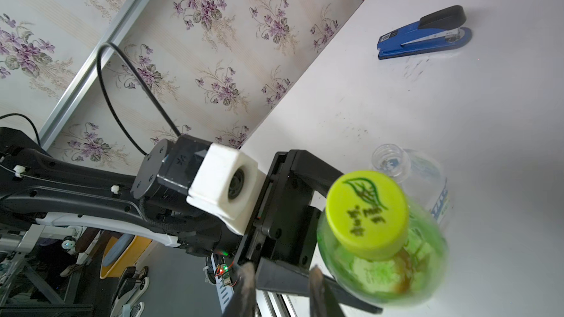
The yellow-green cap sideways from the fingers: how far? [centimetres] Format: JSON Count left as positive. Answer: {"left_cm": -3.1}
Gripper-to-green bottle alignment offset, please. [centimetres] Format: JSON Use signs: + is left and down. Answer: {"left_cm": -3.4, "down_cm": -3.1}
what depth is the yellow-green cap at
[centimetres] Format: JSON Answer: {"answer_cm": 7.8}
